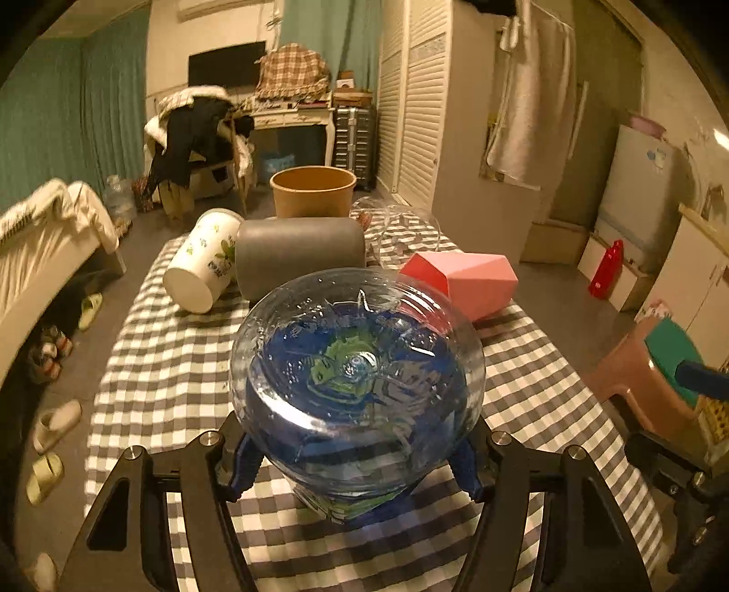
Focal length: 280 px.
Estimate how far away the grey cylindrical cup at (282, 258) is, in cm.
21.7
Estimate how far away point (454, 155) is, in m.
0.993
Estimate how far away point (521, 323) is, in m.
0.234
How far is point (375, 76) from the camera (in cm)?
182.4
